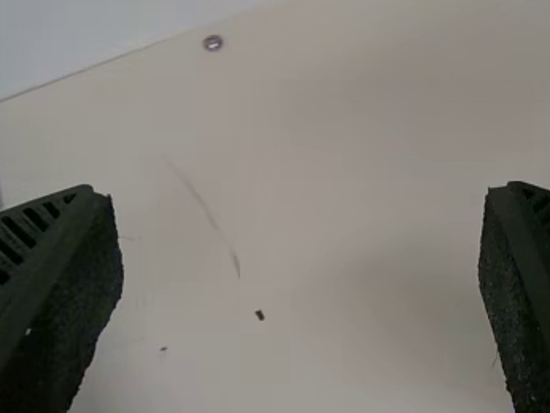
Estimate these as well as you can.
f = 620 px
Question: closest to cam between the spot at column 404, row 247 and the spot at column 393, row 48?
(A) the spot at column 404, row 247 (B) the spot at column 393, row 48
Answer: (A)

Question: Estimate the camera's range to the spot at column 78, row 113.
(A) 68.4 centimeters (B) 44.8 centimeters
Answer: (B)

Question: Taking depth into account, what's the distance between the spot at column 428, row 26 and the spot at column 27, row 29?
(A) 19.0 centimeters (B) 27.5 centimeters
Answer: (B)

